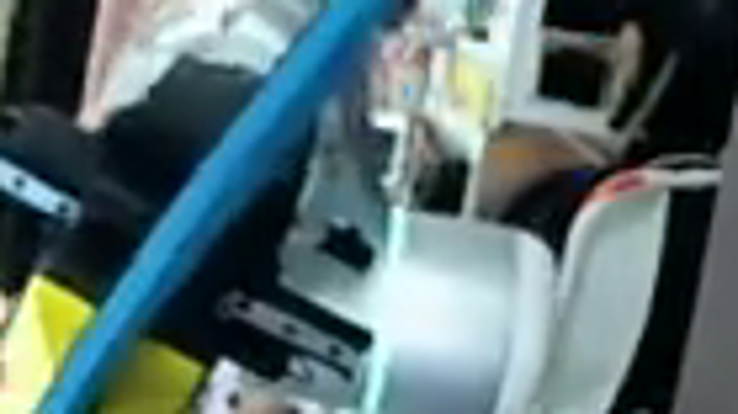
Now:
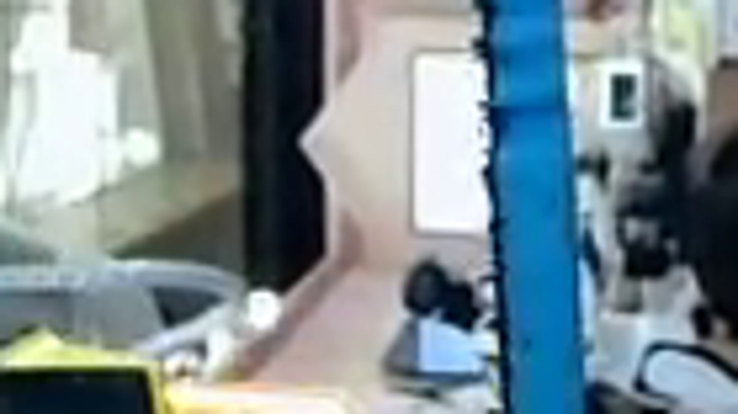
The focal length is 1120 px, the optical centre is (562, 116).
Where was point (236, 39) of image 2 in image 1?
[0, 33]
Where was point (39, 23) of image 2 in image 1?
out of view
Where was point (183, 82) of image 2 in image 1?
out of view
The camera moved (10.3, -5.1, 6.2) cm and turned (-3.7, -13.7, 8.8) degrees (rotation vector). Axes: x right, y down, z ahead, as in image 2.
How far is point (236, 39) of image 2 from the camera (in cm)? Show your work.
Match in image 1: (0, 33)
Lens distortion: too large to triangulate
Depth by eye ≈ 739.9 cm
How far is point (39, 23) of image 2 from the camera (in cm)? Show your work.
Match in image 1: out of view, so can't triangulate
Depth by eye ≈ 652.8 cm
